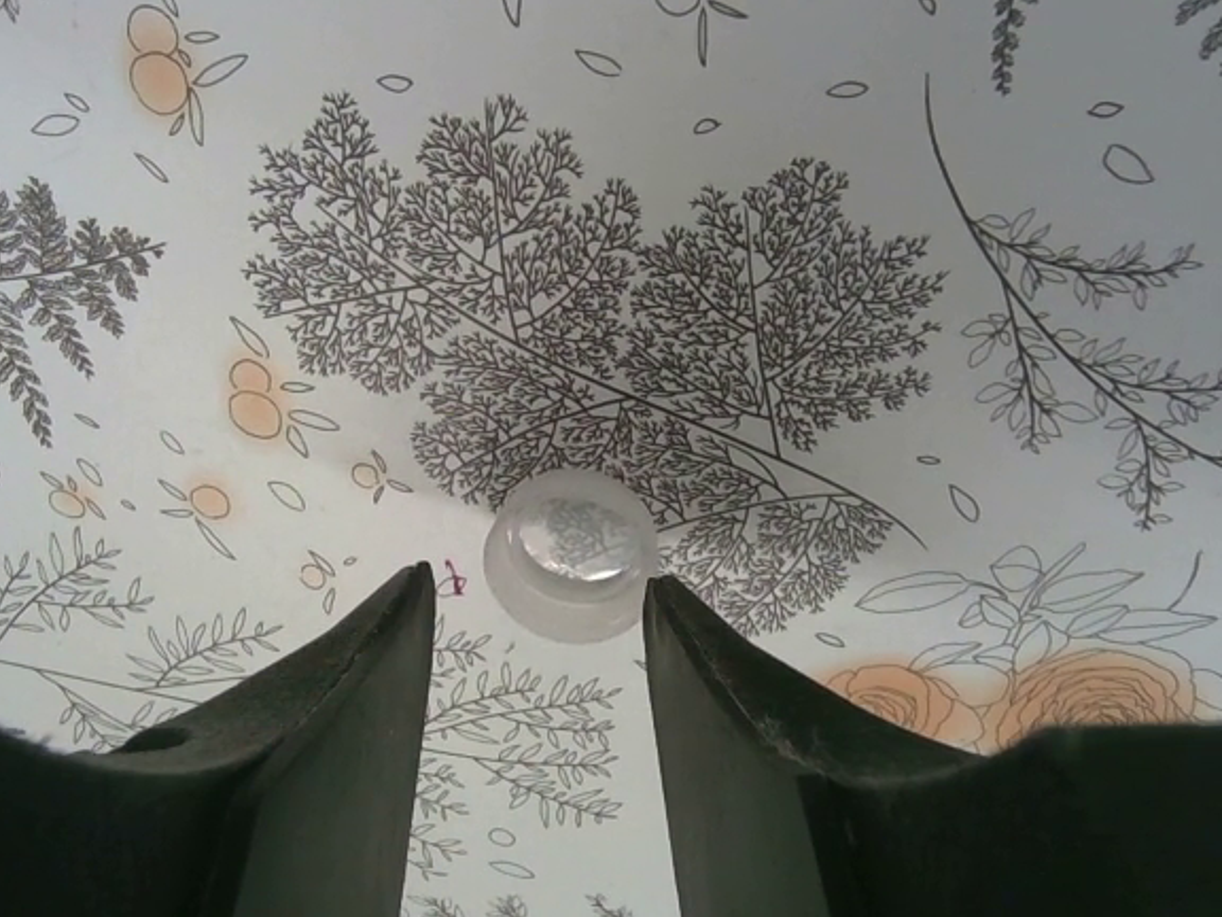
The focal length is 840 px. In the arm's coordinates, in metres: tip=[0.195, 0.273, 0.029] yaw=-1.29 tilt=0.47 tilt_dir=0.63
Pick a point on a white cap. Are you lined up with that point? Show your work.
White cap: pixel (571, 552)
Spot straight below the gripper: (550, 552)
Offset right in the picture ≈ 0.004 m
Offset up in the picture ≈ 0.000 m
Picture right, in the arm's axes = (cos(yaw), sin(yaw)) = (cos(-1.29), sin(-1.29)) = (0.277, -0.961)
Picture up, in the arm's axes = (-sin(yaw), cos(yaw)) = (0.961, 0.277)
Move = offset right × picture right + offset up × picture up = 0.004 × (0.277, -0.961) + 0.000 × (0.961, 0.277) = (0.001, -0.004) m
Target = tip + move = (0.195, 0.273) + (0.001, -0.004) = (0.196, 0.269) m
Distance to move = √(0.001² + (-0.004)²) = 0.004 m
Lined up (within 0.02 m)? 0.004 < 0.02, so yes
